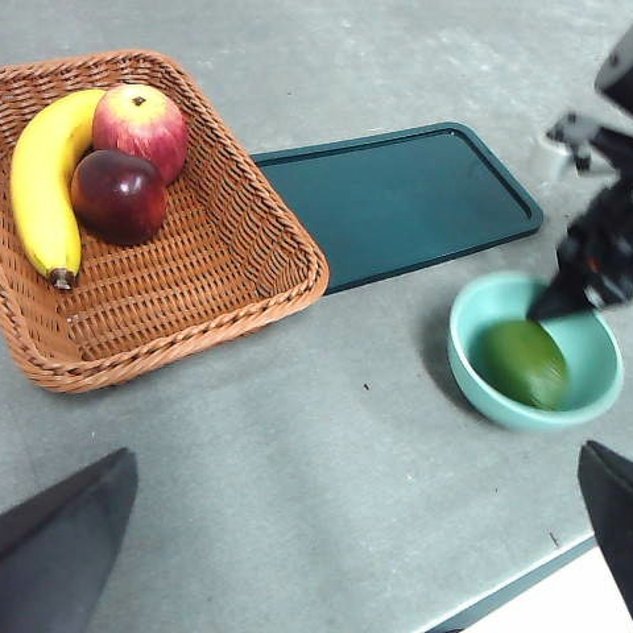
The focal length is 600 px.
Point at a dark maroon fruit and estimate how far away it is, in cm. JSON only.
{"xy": [116, 190], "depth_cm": 40.4}
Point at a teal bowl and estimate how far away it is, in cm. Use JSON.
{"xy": [595, 385], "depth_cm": 43.4}
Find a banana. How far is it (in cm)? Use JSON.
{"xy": [42, 177], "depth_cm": 41.2}
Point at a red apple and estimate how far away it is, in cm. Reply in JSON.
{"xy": [141, 121], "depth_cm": 43.1}
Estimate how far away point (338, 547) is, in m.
0.358
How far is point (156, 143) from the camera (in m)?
0.437
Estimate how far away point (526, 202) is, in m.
0.584
